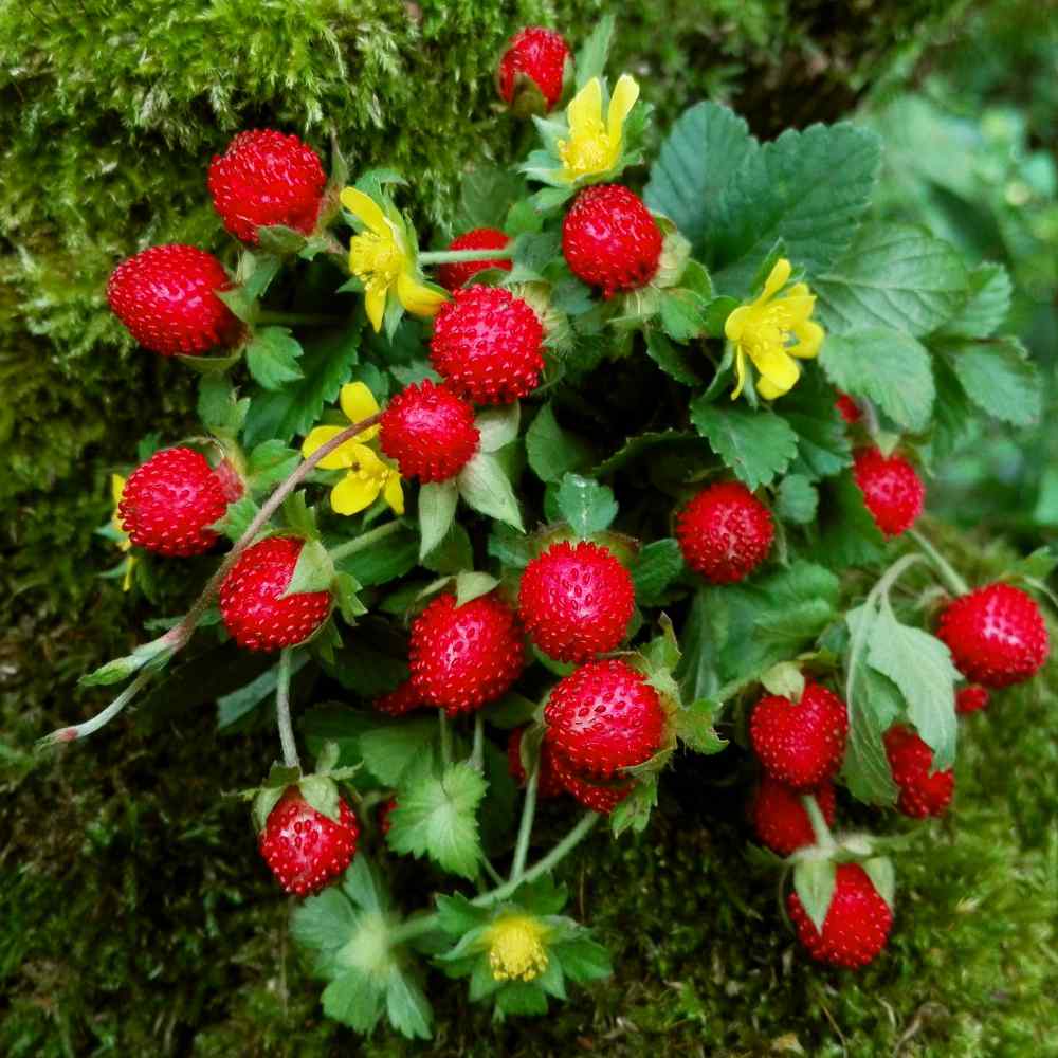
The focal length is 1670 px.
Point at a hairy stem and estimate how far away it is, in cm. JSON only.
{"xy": [286, 712], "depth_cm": 16.3}
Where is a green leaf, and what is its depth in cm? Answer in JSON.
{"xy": [795, 201], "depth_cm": 18.2}
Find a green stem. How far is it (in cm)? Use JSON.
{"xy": [508, 886], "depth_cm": 16.8}
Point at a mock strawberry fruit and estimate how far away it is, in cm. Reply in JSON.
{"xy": [174, 301], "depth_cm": 16.6}
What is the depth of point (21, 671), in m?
0.194
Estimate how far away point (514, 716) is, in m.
0.173
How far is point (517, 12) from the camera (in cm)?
19.0
